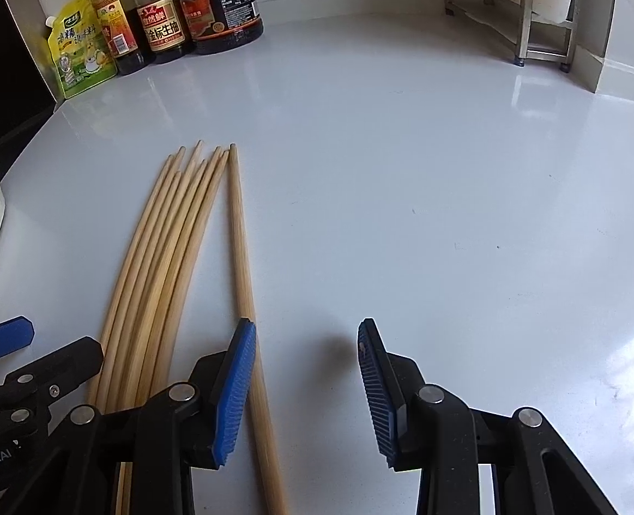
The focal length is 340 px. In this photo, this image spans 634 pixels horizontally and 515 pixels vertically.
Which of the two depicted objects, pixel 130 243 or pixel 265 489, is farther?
pixel 130 243

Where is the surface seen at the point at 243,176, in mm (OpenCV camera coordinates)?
(-45, -50, 201)

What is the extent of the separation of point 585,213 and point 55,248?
35.7 centimetres

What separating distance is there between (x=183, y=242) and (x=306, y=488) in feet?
0.436

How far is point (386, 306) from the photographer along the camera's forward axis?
14.0cm

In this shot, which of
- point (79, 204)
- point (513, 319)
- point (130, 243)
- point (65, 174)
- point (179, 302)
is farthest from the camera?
point (65, 174)

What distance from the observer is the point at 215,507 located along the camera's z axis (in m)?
0.098

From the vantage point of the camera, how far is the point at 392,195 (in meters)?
0.176

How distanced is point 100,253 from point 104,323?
0.177ft

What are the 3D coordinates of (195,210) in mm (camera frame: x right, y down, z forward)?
(-70, -27, 184)

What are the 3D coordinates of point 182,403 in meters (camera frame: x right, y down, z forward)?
(-0.032, 0.035, 0.070)

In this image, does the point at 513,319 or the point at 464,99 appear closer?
the point at 513,319

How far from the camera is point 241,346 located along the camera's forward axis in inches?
4.00

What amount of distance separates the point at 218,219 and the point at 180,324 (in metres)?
0.065

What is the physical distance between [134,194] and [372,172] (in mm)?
162

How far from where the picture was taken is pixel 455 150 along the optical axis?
19.2cm

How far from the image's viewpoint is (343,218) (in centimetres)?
17.1

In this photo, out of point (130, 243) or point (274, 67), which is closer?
point (130, 243)

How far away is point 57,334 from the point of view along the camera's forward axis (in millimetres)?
150

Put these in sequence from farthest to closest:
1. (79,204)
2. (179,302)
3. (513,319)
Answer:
(79,204) → (179,302) → (513,319)

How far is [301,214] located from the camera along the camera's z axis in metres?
0.176

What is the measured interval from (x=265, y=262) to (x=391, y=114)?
145 mm

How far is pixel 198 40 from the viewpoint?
0.353 m
